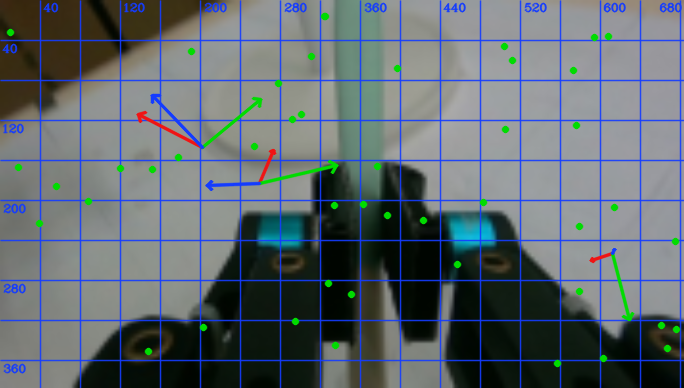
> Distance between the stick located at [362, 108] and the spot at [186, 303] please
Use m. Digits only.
0.161
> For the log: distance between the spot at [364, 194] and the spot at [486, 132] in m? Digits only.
0.185
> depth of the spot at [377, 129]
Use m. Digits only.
0.100
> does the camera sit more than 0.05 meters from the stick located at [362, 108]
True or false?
true
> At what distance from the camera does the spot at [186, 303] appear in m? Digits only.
0.210
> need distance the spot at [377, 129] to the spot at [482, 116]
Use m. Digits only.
0.188
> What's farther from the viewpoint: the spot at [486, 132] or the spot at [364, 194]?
spot at [486, 132]
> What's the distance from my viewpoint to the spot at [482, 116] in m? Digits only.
0.266
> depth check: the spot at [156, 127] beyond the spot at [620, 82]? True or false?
true
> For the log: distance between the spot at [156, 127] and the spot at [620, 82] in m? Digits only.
0.347
